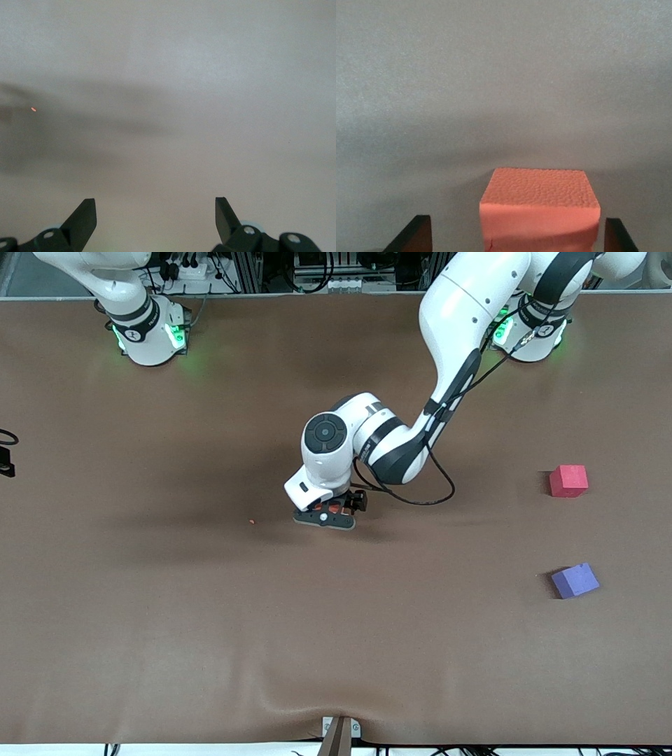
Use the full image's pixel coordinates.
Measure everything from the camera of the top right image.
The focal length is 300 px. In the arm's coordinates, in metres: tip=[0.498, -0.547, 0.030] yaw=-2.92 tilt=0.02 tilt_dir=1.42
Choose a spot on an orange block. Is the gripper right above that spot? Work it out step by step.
Orange block: at (538, 242)
Going straight down, the gripper lands at: (518, 234)
Error right in the image ~ 0.012 m
Error up in the image ~ 0.008 m, ignoring height (the point only appears below the landing spot because of the viewpoint)
Image right, in the arm's axes = (cos(yaw), sin(yaw)) = (cos(-2.92), sin(-2.92)) = (-0.976, -0.220)
Image up, in the arm's axes = (-sin(yaw), cos(yaw)) = (0.220, -0.976)
Move = error right * image right + error up * image up = 0.012 * (-0.976, -0.220) + 0.008 * (0.220, -0.976) = (-0.010, -0.010) m
Goal = tip + move = (0.498, -0.547) + (-0.010, -0.010) = (0.488, -0.557) m
Length of the move = sqrt((-0.010)**2 + (-0.010)**2) = 0.014 m
Lined up (within 0.02 m)? 0.014 < 0.02, so yes
